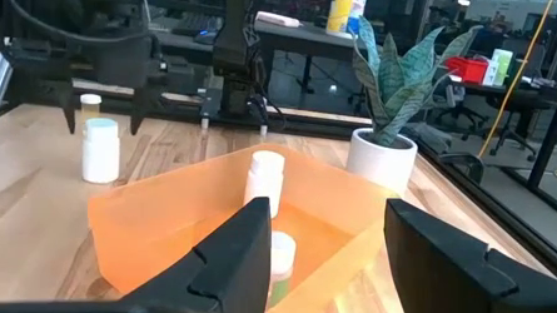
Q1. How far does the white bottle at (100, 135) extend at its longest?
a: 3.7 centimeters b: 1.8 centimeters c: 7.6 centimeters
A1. c

